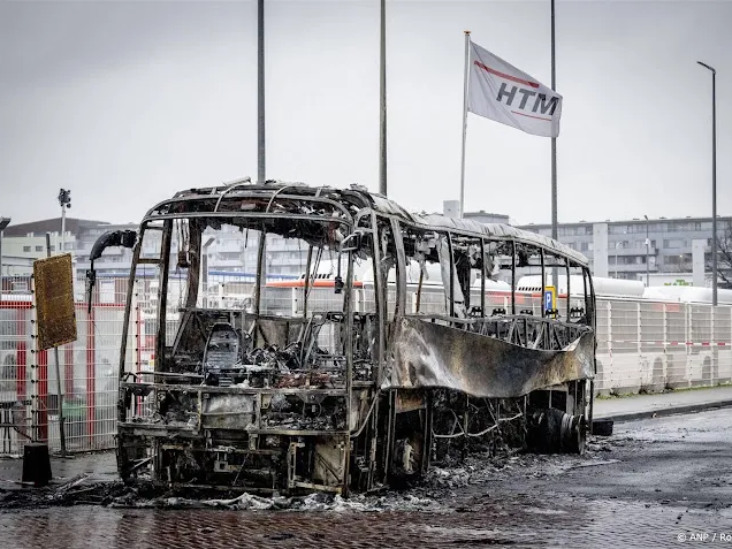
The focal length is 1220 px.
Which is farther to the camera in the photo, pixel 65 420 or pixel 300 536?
pixel 65 420

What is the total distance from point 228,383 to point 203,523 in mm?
1906

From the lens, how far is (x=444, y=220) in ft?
50.4

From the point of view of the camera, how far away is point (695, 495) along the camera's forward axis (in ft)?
43.2

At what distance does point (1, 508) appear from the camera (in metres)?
12.3

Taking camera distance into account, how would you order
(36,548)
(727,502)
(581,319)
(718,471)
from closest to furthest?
(36,548)
(727,502)
(718,471)
(581,319)

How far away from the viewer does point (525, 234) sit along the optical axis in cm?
1785

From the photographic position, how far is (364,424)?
12.4 metres

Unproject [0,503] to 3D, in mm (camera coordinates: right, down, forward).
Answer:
(-3751, 2351, 12549)

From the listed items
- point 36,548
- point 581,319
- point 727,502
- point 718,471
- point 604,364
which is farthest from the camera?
point 604,364

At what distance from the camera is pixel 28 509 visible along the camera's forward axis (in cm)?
1219

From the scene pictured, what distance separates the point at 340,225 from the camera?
13.7m

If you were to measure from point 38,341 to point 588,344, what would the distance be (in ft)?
29.6

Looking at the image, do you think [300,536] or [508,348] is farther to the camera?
[508,348]

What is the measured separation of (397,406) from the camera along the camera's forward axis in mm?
13254

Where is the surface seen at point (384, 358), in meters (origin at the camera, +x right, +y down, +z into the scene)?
(0.20, 0.90, 12.99)

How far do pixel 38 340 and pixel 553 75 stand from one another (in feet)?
67.0

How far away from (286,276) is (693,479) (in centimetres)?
2085

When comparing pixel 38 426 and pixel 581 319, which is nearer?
pixel 38 426

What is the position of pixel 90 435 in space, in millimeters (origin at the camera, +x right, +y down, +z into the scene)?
(-3919, 2291, 17364)

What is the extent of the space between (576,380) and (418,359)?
6.23m

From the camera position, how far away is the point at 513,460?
17.0 metres

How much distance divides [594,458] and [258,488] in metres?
6.97
